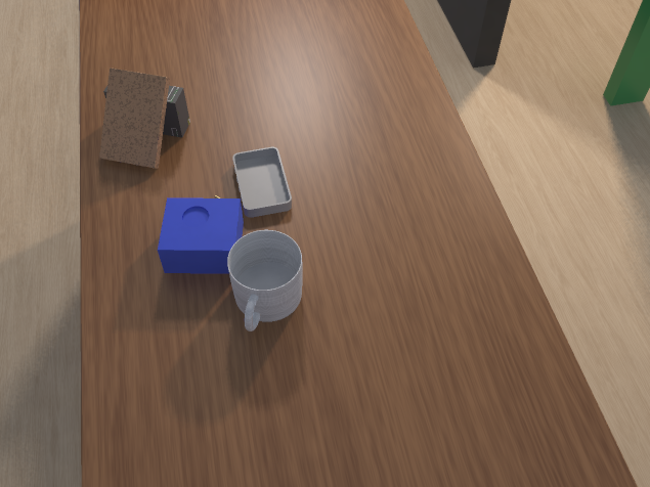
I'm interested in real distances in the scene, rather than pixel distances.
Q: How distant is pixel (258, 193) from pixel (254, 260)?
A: 13cm
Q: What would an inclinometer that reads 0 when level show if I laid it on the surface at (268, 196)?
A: 0°
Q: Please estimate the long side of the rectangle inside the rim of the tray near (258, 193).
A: 11cm
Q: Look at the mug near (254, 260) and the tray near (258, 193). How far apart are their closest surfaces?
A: 8cm
